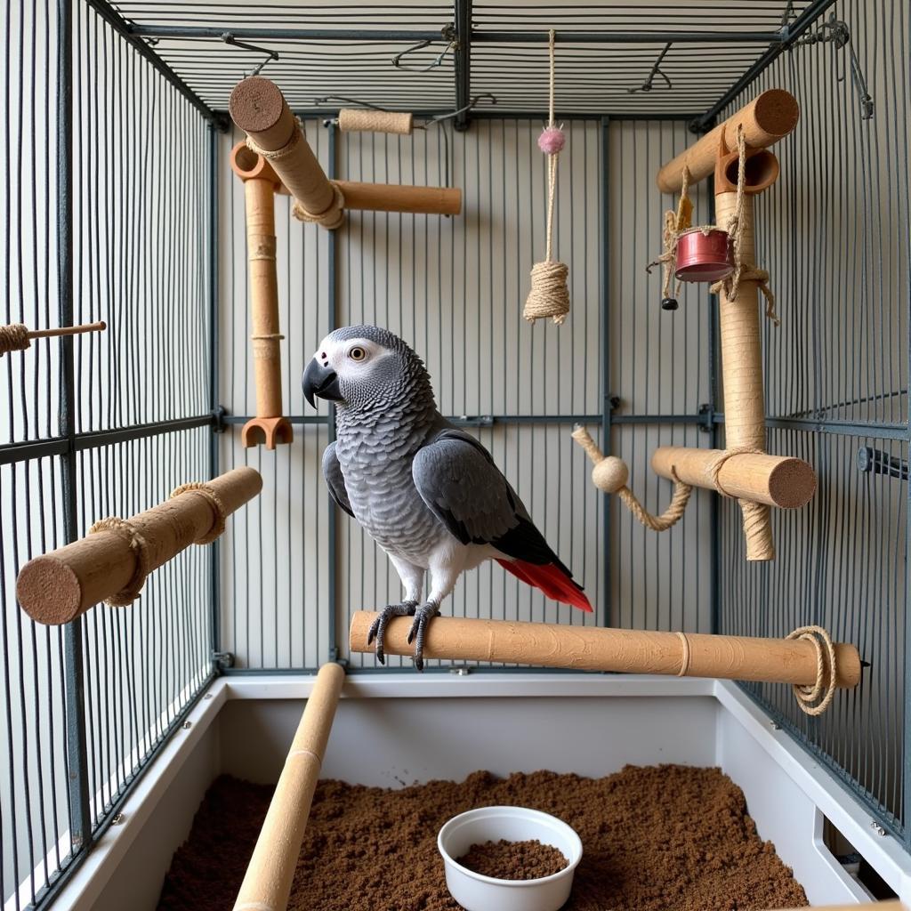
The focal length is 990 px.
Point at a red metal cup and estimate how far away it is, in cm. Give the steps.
Pixel: (704, 255)
Opposite edges: (677, 262), (729, 249)
Size in pixels = sqrt((729 - 677)**2 + (262 - 249)**2) = 54 px
Real size ~ 5.0 cm
Depth = focal length * real size / size in pixels = 990 * 5.0 / 54 = 91.7 cm
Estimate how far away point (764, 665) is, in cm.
88.8
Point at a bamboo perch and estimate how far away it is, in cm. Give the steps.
Pixel: (612, 650)
Opposite edges: (350, 632), (860, 665)
Size in pixels = sqrt((860 - 350)**2 + (665 - 632)**2) = 511 px
Real size ~ 46.5 cm
Depth = focal length * real size / size in pixels = 990 * 46.5 / 511 = 90.1 cm
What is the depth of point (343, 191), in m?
1.170
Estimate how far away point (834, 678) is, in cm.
87.6
